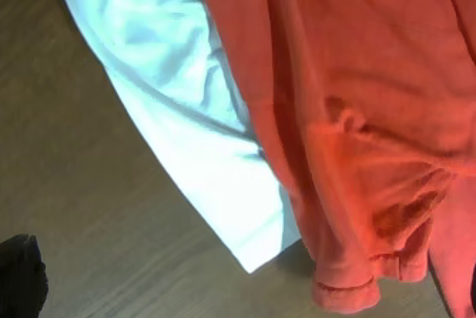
Approach-axis distance from fingertips to the fabric located at x=137, y=7, please. In metres, please. Reply in plain English.
Answer:
The along-axis distance from the fingertips to the fabric located at x=137, y=7 works out to 0.186 m.
Tell me the sideways offset of the fabric located at x=137, y=7 relative to the end effector. In metres, please. Reply in plain English.
Answer:
Centering the tool tip on the fabric located at x=137, y=7 calls for a sideways translation of 0.070 m to the left.
